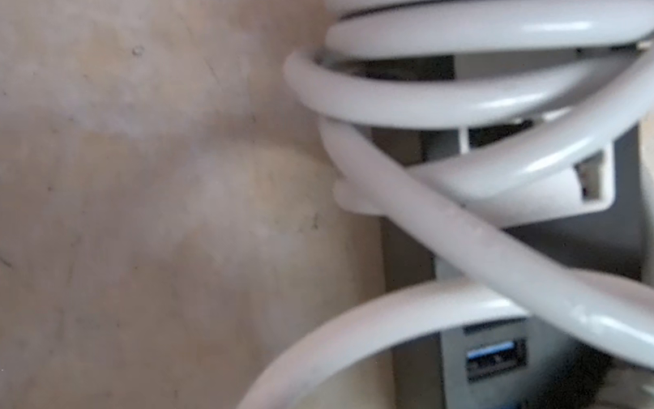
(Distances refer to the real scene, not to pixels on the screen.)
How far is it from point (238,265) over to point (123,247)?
2.6 centimetres
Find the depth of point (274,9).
14.5 centimetres
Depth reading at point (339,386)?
13.7 centimetres
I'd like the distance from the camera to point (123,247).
13.3 centimetres
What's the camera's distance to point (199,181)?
13.7 centimetres
